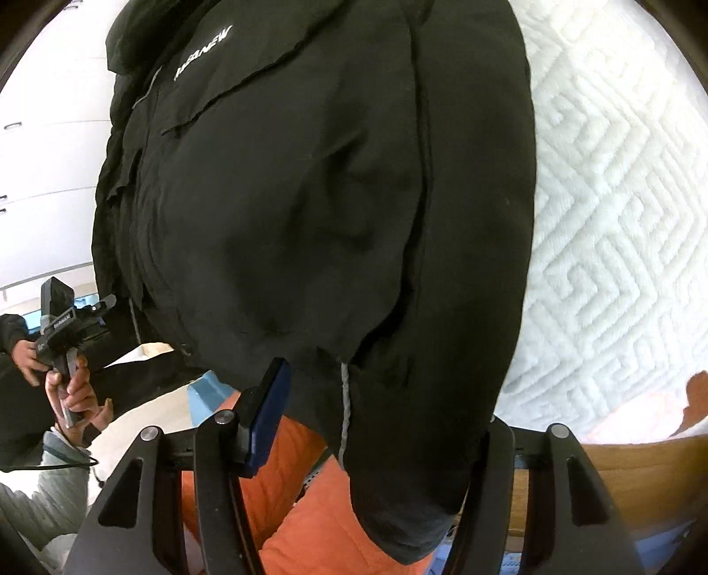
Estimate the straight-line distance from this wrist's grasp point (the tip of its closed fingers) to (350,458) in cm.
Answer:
4.5

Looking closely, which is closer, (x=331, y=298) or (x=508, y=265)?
(x=508, y=265)

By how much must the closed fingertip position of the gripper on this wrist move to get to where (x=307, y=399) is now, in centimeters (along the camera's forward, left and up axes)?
(0.9, 2.5, -1.8)

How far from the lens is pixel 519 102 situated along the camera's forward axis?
6.1 centimetres

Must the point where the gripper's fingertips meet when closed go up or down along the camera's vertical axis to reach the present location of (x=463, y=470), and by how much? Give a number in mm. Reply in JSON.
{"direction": "down", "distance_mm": 20}

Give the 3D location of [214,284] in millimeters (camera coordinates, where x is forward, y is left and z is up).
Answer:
(151, 84, 7)

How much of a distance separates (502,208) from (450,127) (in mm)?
31

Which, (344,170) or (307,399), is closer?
(344,170)

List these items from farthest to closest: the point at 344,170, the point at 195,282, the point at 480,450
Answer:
the point at 195,282, the point at 344,170, the point at 480,450

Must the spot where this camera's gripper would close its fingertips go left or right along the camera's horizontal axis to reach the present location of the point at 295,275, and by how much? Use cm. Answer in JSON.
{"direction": "left", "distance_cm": 2.7}

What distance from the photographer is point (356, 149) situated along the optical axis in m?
0.09

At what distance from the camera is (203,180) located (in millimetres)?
135

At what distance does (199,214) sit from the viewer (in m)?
0.14

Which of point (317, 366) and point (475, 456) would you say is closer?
point (475, 456)

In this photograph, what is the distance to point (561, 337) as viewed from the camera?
0.250 feet

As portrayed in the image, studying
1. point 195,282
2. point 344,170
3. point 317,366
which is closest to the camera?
point 344,170

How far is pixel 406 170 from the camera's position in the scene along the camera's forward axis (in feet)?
0.27

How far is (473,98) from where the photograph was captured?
0.07 m

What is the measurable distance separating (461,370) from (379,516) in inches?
3.26

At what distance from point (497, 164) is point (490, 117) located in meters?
0.02

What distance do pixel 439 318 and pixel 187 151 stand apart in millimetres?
184

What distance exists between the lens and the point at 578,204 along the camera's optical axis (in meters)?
0.06

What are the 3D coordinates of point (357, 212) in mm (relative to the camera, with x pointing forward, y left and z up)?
(98, -2, 31)

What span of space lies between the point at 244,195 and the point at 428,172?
0.281 feet

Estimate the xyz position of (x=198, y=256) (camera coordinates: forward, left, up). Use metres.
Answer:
(0.153, 0.097, 0.025)

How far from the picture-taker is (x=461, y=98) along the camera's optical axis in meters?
0.07
